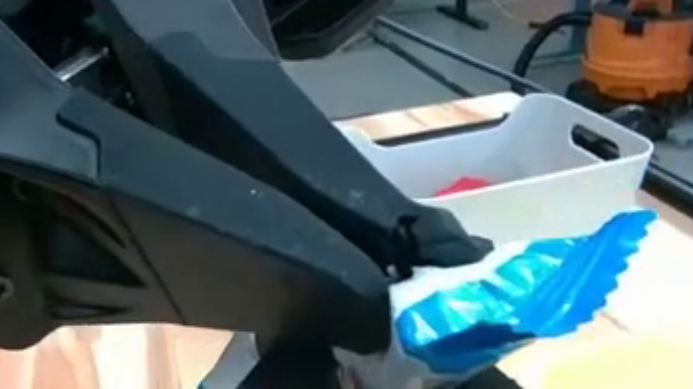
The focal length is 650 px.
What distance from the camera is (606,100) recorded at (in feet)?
9.804

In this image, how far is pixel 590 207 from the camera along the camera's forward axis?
44.2 cm

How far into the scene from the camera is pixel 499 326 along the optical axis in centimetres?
6.8

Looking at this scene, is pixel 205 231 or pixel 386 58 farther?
pixel 386 58

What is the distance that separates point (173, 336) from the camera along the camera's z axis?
411 mm

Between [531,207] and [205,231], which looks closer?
[205,231]

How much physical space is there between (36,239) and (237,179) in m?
0.047

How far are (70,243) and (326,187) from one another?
0.170 feet

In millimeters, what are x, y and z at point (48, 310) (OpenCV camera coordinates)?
(-52, 20, 109)

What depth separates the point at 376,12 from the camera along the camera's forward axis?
0.577 ft

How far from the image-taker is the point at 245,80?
8.8 centimetres

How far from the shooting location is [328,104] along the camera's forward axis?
3213mm

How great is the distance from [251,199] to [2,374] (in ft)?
1.260

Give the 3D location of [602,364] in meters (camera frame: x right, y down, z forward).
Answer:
(0.114, 0.076, 0.292)

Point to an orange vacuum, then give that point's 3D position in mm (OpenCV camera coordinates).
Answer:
(650, 26), at (1246, -687, 2769)

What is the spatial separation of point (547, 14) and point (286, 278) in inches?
172.04

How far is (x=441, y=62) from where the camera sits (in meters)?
3.709

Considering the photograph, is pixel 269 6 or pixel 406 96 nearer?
pixel 269 6
